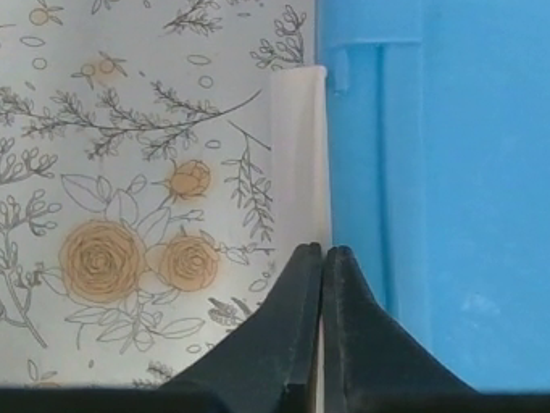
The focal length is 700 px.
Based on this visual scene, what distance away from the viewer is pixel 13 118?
0.337 metres

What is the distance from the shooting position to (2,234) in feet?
1.104

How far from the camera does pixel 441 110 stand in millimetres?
160

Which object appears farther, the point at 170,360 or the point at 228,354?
the point at 170,360

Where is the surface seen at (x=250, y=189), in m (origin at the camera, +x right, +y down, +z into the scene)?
(-0.011, -0.009, 0.336)

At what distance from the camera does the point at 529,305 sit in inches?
6.24

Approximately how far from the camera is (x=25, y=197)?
0.337m

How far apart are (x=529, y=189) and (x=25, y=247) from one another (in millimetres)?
251

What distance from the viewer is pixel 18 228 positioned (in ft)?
1.104

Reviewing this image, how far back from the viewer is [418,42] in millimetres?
156

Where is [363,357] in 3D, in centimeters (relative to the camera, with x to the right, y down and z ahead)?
(1.1, 1.8, 8.6)

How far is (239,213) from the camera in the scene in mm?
336

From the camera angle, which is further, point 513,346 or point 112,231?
point 112,231

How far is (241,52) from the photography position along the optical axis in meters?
0.337

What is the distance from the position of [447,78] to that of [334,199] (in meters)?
0.040

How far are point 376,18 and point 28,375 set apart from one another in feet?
0.841

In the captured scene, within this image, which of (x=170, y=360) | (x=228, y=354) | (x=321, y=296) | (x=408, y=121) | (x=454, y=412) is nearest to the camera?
(x=454, y=412)

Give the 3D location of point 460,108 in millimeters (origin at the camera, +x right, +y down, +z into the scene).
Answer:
(44, -23, 160)

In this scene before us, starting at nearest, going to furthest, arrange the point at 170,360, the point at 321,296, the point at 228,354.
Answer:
the point at 228,354 → the point at 321,296 → the point at 170,360

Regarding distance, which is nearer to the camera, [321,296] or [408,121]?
[321,296]

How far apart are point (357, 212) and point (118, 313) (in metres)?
0.209

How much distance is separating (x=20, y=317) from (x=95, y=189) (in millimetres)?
68

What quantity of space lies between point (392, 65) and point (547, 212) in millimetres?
51
